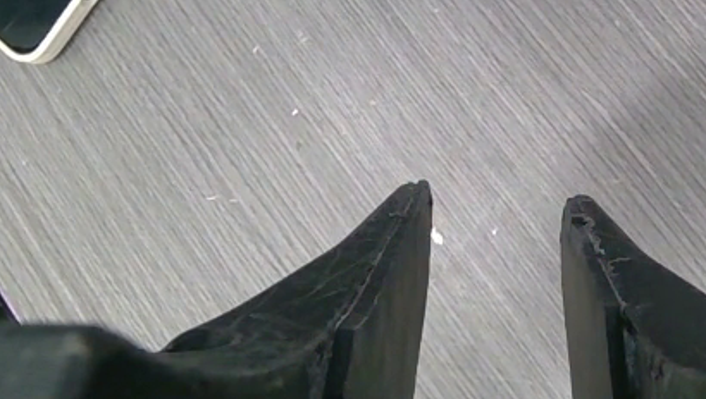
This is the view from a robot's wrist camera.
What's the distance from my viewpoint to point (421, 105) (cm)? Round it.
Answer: 32 cm
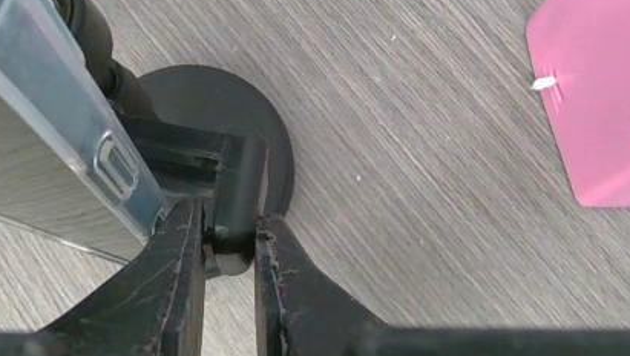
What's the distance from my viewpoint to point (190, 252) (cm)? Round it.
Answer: 11 cm
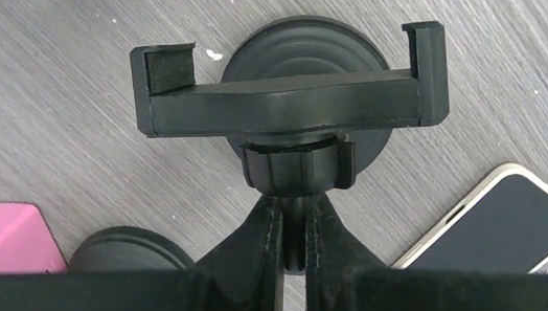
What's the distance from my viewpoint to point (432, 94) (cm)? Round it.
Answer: 9 cm
